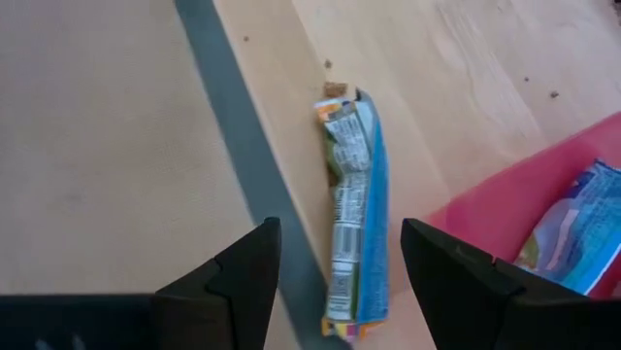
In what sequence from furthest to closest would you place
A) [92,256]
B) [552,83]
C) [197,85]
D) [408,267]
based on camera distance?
[552,83]
[197,85]
[92,256]
[408,267]

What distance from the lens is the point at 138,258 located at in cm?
15.8

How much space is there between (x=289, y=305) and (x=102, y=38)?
19.4 centimetres

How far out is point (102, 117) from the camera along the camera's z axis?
176mm

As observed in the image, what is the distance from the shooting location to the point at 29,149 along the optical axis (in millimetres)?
165

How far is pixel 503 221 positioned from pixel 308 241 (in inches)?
4.98

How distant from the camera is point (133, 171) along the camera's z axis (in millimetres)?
170

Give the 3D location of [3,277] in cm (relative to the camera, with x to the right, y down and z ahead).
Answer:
(-14.4, 4.7, 14.6)

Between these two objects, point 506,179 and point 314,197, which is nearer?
point 314,197

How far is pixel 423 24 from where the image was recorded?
0.240m

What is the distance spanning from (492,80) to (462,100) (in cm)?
3.5

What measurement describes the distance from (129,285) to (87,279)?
0.064 ft

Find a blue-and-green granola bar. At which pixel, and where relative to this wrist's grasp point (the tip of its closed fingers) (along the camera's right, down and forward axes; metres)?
(354, 219), offset (0.012, 0.003, 0.053)

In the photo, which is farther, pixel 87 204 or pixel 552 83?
pixel 552 83

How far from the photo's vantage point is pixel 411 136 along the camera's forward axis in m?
0.208

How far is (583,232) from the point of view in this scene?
17.0 centimetres

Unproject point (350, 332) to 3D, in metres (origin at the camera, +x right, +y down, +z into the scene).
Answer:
(0.018, 0.073, 0.147)

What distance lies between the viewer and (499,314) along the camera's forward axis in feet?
0.196
